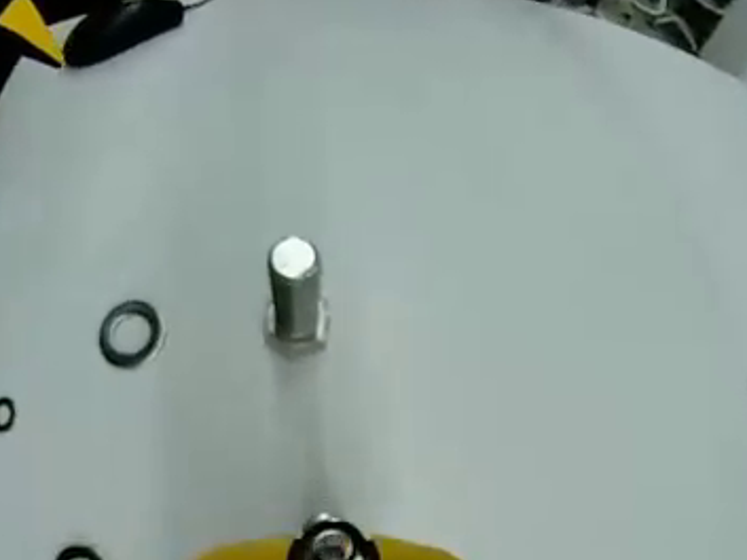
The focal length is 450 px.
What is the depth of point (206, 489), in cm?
18.6
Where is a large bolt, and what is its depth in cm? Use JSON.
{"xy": [295, 292], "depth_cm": 15.8}
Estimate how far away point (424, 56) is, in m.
0.285
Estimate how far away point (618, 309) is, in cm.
21.9
